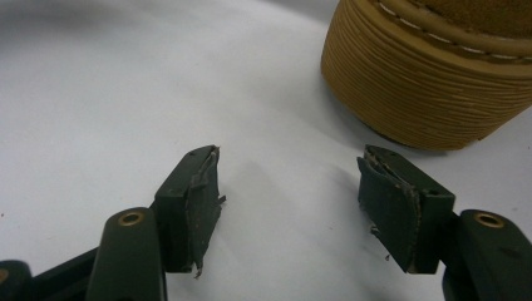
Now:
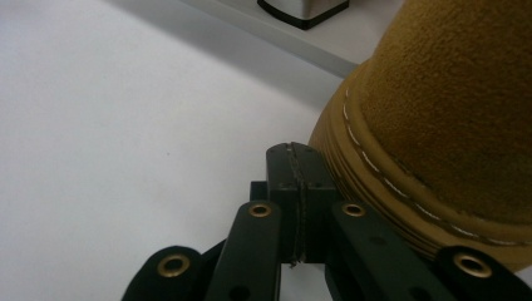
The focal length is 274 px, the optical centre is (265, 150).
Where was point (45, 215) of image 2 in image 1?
[90, 114]
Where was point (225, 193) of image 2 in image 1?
[253, 93]
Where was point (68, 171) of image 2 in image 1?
[105, 81]
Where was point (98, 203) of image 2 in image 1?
[137, 105]
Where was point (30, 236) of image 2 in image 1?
[79, 130]
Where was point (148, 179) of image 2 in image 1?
[181, 85]
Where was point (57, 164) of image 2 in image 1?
[94, 76]
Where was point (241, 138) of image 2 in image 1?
[265, 51]
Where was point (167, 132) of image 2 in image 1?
[194, 48]
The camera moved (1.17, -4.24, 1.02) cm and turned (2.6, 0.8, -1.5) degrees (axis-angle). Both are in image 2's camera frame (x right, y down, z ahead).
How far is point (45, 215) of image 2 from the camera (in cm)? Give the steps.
In image 1: (90, 114)
Lens distortion: small
Without the rotation = (90, 114) rotated by (-2.6, -0.8, 1.5) degrees = (86, 122)
Parallax in y = 122 − 215 = -93 px
Pixels from centre = 122 − 150 = -28 px
Depth = (focal length × move down − pixels from centre × move ahead) ÷ parallax = (274 × (-4.24) − (-28) × 1.02) ÷ (-93) = (-1161.76 − (-28.56)) ÷ (-93) = -1133.2 ÷ (-93) = 12.2 cm
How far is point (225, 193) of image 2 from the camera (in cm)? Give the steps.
In image 1: (253, 93)
Lens distortion: small
Without the rotation = (253, 93) rotated by (-2.6, -0.8, 1.5) degrees = (251, 105)
Parallax in y = 105 − 193 = -88 px
Pixels from centre = 105 − 150 = -45 px
Depth = (focal length × move down − pixels from centre × move ahead) ÷ parallax = (274 × (-4.24) − (-45) × 1.02) ÷ (-88) = (-1161.76 − (-45.9)) ÷ (-88) = -1115.86 ÷ (-88) = 12.7 cm
